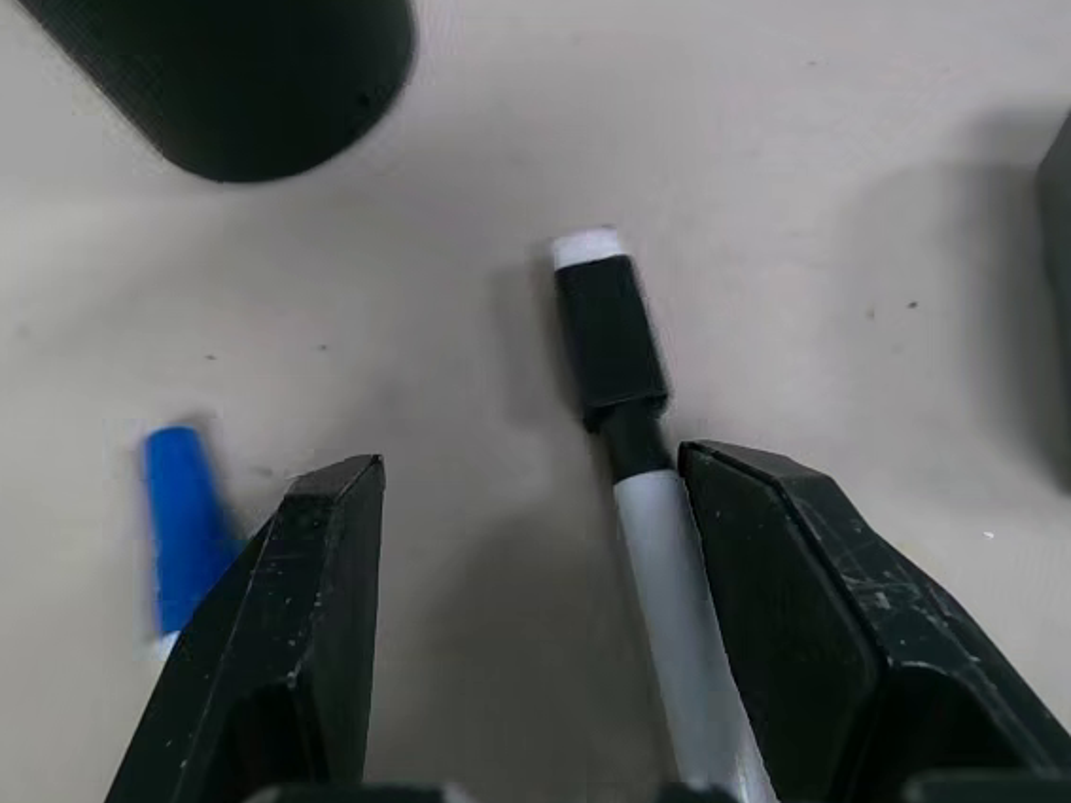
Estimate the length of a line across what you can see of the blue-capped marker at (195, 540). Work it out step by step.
Physical size ≈ 1.3 cm
Edges: (153, 543), (232, 538)
Size in pixels = √((232 − 153)² + (543 − 538)²) = 79 px
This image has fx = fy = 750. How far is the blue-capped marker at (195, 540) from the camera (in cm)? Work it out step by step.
Depth = focal length × physical size / size in pixels = 750 × 1.3 / 79 = 12.3 cm
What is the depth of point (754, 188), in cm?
12.8
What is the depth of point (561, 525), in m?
0.113
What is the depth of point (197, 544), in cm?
11.9
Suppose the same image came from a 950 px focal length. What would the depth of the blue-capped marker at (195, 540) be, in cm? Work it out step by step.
Depth = focal length × physical size / size in pixels = 950 × 1.3 / 79 = 15.6 cm
